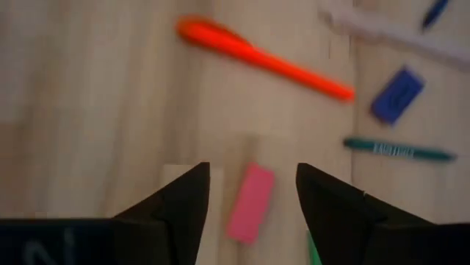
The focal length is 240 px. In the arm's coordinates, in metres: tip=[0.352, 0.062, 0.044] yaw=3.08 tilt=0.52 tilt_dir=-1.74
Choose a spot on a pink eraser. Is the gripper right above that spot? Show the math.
Pink eraser: at (250, 202)
Going straight down, the gripper lands at: (246, 175)
Offset right in the image ≈ 0.003 m
Offset up in the image ≈ -0.018 m
Image right, in the arm's axes = (cos(yaw), sin(yaw)) = (cos(3.08), sin(3.08)) = (-0.998, 0.062)
Image up, in the arm's axes = (-sin(yaw), cos(yaw)) = (-0.062, -0.998)
Move = offset right · image right + offset up · image up = 0.003 · (-0.998, 0.062) + (-0.018) · (-0.062, -0.998) = (-0.002, 0.018) m
New position = tip + move = (0.352, 0.062) + (-0.002, 0.018) = (0.350, 0.080) m
Length of the move = √((-0.002)² + 0.018²) = 0.018 m
Lined up (within 0.02 m)? 0.018 < 0.02, so yes
